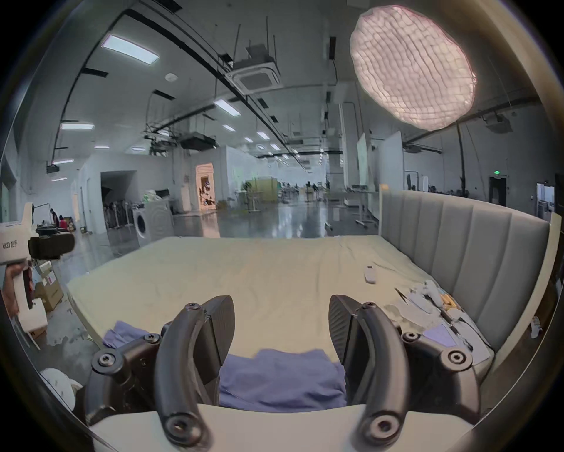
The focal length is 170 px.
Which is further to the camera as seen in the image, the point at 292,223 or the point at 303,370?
the point at 292,223

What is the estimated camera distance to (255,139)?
7.439m

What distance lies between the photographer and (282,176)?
7736 mm

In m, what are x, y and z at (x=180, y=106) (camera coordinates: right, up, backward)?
(-4.492, 5.292, -5.214)

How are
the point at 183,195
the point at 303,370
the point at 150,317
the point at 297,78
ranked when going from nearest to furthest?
the point at 303,370 → the point at 150,317 → the point at 297,78 → the point at 183,195

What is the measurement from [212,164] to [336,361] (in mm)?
8207

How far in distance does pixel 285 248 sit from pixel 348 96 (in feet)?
22.769

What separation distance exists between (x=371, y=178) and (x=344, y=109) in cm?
371.3

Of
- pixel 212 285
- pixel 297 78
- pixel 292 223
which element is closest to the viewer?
pixel 212 285

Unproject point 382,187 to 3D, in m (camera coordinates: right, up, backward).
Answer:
(0.733, 0.280, -1.062)

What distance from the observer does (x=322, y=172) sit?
24.011 ft

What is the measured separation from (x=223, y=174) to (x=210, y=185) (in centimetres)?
89.5

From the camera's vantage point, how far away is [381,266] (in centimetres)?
69.4

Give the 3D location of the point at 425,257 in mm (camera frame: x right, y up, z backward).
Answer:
(651, -145, -567)

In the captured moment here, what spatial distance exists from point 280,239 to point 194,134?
7.020 m

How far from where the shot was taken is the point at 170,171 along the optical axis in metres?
6.922

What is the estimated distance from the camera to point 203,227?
4227 mm

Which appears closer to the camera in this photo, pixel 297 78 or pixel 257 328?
pixel 257 328

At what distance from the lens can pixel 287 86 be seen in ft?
17.105

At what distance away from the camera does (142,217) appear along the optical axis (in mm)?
2263

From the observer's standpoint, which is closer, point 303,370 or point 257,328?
point 303,370

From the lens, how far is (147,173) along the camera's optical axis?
5.615 meters

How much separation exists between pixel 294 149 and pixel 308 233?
19.788 ft
